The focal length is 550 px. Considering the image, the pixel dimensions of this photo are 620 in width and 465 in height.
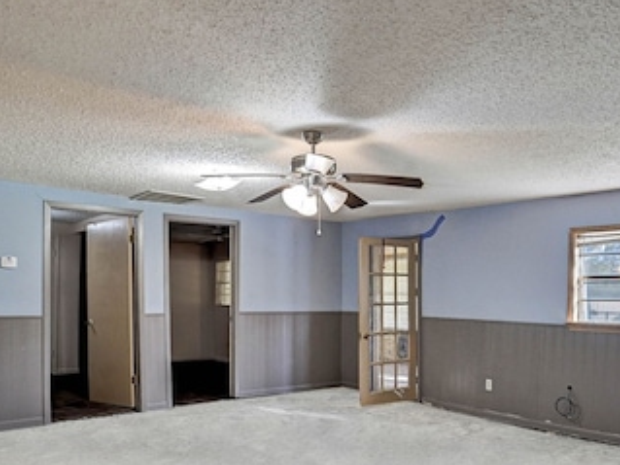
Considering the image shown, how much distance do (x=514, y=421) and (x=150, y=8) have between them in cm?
493

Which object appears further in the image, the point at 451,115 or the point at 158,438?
the point at 158,438

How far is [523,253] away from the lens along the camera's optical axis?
17.9ft

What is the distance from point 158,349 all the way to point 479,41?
499 cm

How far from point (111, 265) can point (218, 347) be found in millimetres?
3879

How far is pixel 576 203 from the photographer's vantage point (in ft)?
16.6

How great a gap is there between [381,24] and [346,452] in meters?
3.28

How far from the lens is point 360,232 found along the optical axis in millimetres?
7430

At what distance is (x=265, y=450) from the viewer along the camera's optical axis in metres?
4.30

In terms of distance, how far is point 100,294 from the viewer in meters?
6.59

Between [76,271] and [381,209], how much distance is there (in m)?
4.83

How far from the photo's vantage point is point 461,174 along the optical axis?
4420 millimetres

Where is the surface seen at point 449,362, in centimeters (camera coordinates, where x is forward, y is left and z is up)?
(602, -162, -150)

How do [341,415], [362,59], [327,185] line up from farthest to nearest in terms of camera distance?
[341,415], [327,185], [362,59]

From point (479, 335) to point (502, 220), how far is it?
1.26m

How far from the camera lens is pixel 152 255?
20.4 ft

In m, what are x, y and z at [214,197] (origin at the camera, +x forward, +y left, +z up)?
(5.98, 0.97, 0.33)

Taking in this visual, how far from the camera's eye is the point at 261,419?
5437 mm

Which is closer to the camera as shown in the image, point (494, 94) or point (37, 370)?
point (494, 94)

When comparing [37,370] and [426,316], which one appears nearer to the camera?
[37,370]

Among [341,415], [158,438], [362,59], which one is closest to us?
[362,59]

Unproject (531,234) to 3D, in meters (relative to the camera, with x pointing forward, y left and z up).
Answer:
(5.41, -2.27, -0.03)

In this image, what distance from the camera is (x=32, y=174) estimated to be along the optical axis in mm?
5066
